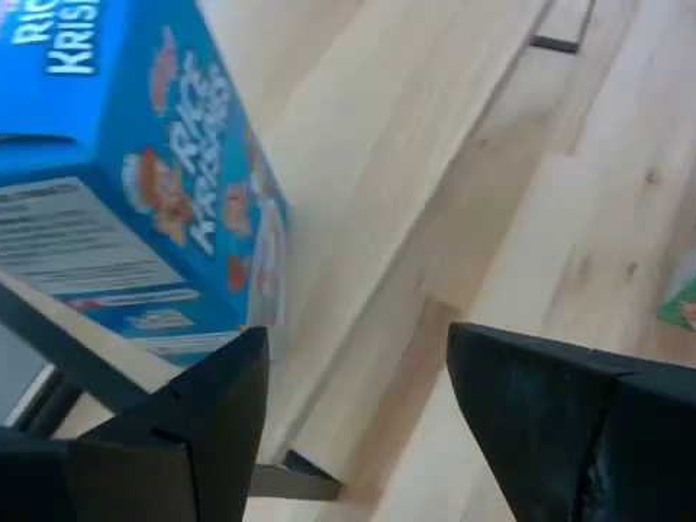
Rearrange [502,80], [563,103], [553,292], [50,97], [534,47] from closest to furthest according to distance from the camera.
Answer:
[50,97], [502,80], [553,292], [563,103], [534,47]

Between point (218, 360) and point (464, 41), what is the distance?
0.712ft

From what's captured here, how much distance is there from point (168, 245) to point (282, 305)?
0.085 meters

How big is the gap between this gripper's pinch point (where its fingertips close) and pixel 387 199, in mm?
105

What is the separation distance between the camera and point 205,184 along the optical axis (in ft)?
0.380

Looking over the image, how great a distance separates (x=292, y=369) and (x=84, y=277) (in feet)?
0.285

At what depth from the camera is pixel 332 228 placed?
0.200m

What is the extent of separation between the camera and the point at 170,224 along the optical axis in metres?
0.098

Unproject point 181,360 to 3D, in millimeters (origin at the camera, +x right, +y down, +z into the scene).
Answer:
(-62, 37, 171)

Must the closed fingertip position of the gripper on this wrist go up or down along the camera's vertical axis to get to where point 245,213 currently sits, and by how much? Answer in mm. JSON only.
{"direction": "up", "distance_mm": 35}

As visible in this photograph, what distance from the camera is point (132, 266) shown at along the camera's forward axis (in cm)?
10.3

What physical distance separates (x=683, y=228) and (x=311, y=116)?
0.883 ft

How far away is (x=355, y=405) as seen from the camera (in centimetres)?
31.1

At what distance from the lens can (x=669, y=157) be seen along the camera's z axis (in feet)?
1.180

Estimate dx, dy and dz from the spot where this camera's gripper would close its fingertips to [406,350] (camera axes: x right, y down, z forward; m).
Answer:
(0.037, 0.041, 0.213)

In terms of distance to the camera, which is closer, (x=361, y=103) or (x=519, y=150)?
(x=361, y=103)

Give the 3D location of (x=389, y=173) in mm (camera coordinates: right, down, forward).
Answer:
(18, -38, 208)

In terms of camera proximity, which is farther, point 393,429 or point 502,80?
point 393,429

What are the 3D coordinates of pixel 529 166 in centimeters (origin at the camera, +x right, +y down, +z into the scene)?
(14.0, -7.4, 37.6)

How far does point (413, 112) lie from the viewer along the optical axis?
0.222 metres

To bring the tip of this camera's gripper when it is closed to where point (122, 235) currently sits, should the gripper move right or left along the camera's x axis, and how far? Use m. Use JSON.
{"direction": "left", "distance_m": 0.047}

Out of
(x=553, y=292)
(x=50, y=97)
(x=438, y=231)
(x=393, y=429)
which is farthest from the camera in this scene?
(x=438, y=231)

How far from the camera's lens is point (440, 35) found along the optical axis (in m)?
0.243

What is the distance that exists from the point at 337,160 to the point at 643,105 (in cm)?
30.0

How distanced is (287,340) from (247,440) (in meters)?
0.097

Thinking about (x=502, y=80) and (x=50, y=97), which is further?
(x=502, y=80)

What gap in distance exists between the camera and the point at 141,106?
0.291 feet
